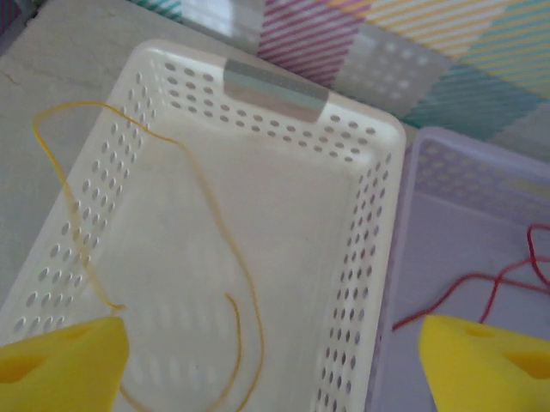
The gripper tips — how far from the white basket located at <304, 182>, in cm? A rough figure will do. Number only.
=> 23
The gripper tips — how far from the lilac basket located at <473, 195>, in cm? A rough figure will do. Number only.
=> 29
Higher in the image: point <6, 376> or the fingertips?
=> the fingertips
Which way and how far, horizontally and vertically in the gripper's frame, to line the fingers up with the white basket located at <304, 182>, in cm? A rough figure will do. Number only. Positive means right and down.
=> (3, 4)
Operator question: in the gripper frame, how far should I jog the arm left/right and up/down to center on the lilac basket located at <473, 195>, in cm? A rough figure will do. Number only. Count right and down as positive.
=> (19, 5)
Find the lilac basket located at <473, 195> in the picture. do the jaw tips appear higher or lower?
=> lower
